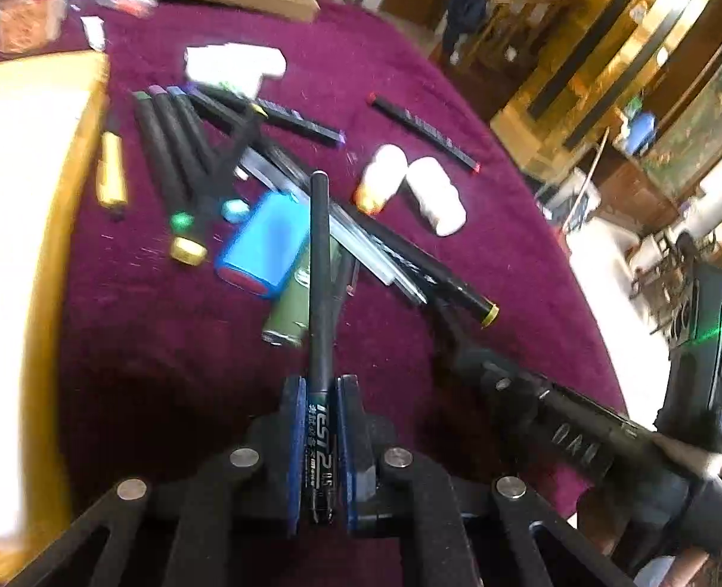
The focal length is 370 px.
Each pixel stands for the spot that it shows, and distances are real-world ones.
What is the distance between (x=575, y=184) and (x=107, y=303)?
2.550m

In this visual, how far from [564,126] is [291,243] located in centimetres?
219.4

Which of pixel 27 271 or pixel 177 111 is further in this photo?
pixel 177 111

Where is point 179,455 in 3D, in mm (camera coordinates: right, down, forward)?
(-78, 72, 136)

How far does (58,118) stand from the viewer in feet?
0.586

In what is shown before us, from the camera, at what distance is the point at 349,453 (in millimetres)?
81

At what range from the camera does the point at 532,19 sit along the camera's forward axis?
249.5 centimetres

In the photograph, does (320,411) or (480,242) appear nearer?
(320,411)

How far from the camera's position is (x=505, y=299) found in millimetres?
299

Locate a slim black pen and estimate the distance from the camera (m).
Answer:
(318, 282), 0.145 m

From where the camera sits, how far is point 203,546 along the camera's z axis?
4.6 centimetres

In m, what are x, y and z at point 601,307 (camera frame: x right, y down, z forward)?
(1.610, 0.093, 2.065)

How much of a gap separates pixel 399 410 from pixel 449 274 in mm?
90

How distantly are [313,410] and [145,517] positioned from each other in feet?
0.215

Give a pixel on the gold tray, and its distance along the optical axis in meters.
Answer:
[62, 232], 0.126 meters

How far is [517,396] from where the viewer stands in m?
0.157

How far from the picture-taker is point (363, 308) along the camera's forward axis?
0.742 feet

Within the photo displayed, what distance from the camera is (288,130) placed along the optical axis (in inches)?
11.32

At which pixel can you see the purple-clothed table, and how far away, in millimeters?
[195,377], 158 millimeters

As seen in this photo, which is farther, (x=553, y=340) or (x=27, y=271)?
(x=553, y=340)
